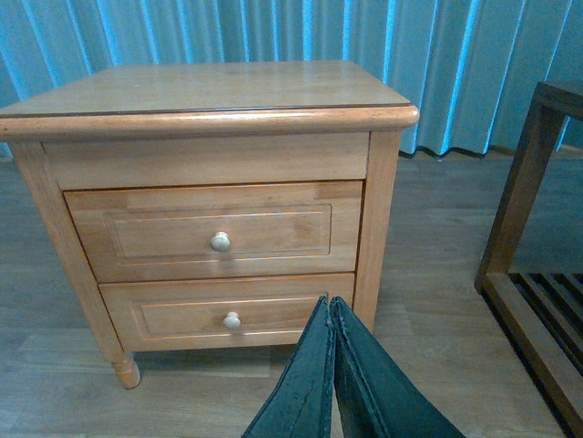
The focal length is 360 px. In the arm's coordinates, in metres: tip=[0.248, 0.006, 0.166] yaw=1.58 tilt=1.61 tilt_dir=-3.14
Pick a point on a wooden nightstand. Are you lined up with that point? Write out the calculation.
Wooden nightstand: at (211, 196)
Where the gripper would land if lowered vertically: below the picture
Error right in the picture: about -0.112 m
Error up in the picture: about 0.337 m
Picture right, in the arm's axes = (cos(yaw), sin(yaw)) = (cos(1.58), sin(1.58)) = (-0.009, 1.000)
Picture up, in the arm's axes = (-sin(yaw), cos(yaw)) = (-1.000, -0.009)
Move = error right * picture right + error up * picture up = -0.112 * (-0.009, 1.000) + 0.337 * (-1.000, -0.009) = (-0.336, -0.115) m
New position = tip + move = (0.248, 0.006) + (-0.336, -0.115) = (-0.088, -0.109) m
Distance to move = sqrt((-0.336)^2 + (-0.115)^2) = 0.355 m
Lined up (within 0.02 m)? 0.355 >= 0.02, so no
